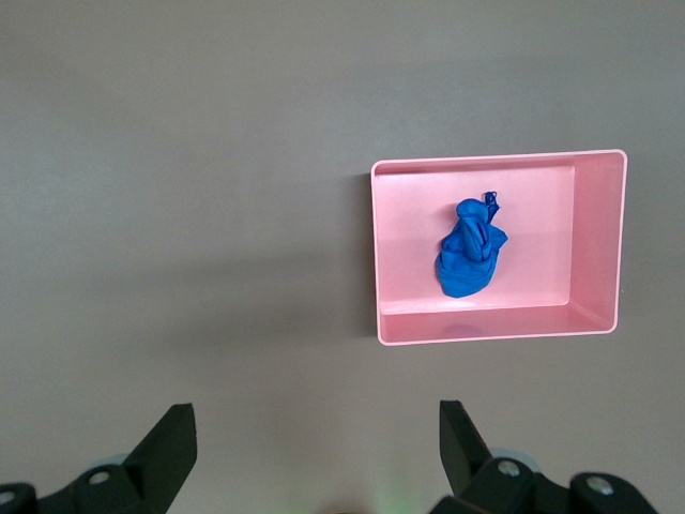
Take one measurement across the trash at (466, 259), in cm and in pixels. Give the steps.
Physical size: about 16.7 cm
Edges: (452, 297), (493, 192)
Apparent size = sqrt((493 - 452)^2 + (297 - 192)^2) = 113 px
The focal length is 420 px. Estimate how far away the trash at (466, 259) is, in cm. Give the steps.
Distance from the camera = focal length * physical size / apparent size = 420 * 16.7 / 113 = 62.1 cm
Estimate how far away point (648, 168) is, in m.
0.609
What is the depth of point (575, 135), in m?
0.601
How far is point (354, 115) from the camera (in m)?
0.595
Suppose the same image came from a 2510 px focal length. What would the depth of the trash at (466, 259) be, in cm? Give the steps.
Distance from the camera = focal length * physical size / apparent size = 2510 * 16.7 / 113 = 370.9 cm
